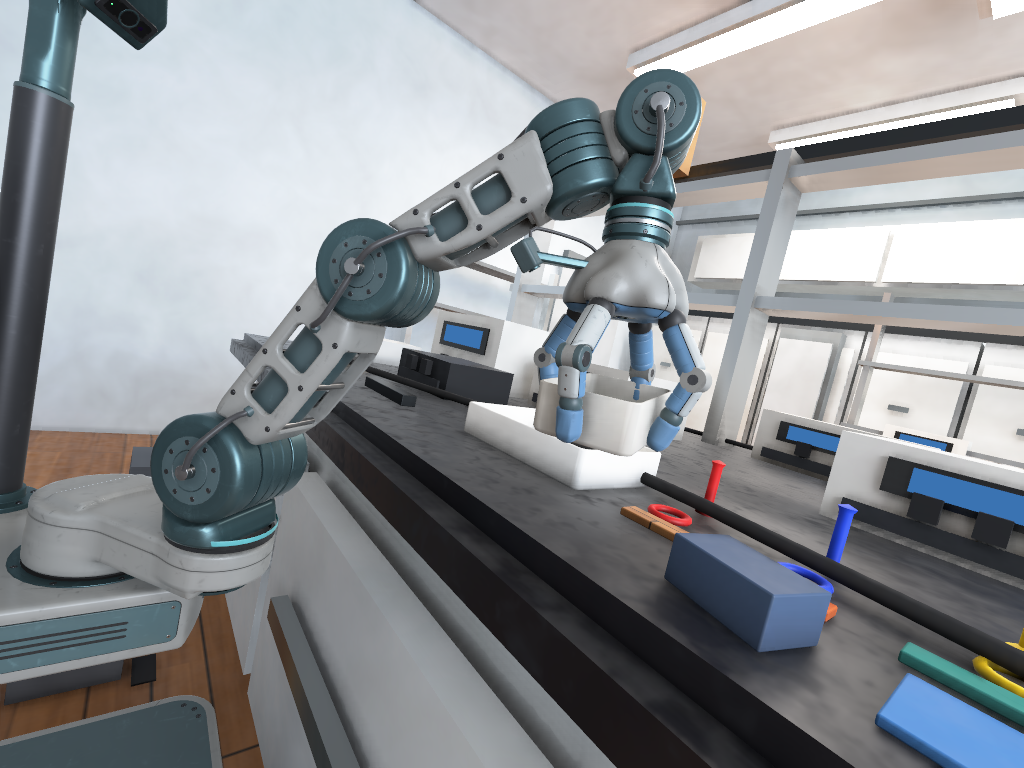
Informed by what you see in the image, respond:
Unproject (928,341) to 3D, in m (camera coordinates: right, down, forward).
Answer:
(3.020, -0.308, 3.301)

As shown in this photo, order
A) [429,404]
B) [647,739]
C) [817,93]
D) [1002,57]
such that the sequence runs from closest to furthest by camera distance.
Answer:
[647,739] → [429,404] → [1002,57] → [817,93]

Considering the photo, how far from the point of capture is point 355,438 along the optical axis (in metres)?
0.765

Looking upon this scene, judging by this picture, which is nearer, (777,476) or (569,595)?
(569,595)

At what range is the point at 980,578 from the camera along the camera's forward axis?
652mm

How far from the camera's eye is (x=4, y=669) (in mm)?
445

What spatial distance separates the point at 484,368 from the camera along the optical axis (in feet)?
4.232

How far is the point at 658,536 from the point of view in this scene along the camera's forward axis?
0.528 meters

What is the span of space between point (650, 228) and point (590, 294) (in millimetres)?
77

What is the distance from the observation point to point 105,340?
2633 millimetres

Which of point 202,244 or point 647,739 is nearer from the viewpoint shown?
point 647,739

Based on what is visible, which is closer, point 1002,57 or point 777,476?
point 777,476

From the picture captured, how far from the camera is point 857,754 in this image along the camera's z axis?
25.1 cm

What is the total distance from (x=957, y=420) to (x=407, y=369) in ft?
12.564

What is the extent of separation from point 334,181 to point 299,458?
3.231 meters

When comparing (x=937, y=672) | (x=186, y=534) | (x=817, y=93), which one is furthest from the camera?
(x=817, y=93)

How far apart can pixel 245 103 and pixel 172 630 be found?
3.292 meters

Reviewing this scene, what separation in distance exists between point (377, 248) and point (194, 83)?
3256 millimetres

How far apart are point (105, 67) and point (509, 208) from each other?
332.2 centimetres

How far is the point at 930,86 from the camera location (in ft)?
9.868

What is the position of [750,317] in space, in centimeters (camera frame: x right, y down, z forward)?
(79.9, -22.3, 152.4)

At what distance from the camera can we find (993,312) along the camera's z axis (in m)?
1.093

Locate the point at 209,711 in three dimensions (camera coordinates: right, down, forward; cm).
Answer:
(-55.7, 60.3, 83.8)
